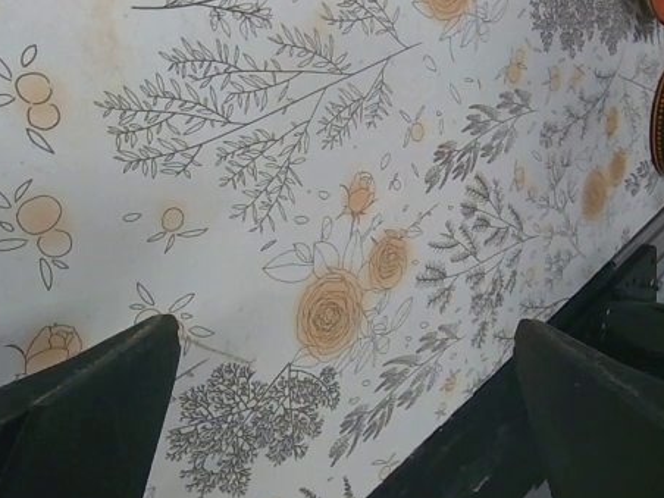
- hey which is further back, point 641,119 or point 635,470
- point 641,119
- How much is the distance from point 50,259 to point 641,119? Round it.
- about 45 cm
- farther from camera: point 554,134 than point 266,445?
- yes
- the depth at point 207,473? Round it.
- about 23 cm
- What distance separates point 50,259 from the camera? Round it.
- about 18 cm
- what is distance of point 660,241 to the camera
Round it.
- about 53 cm
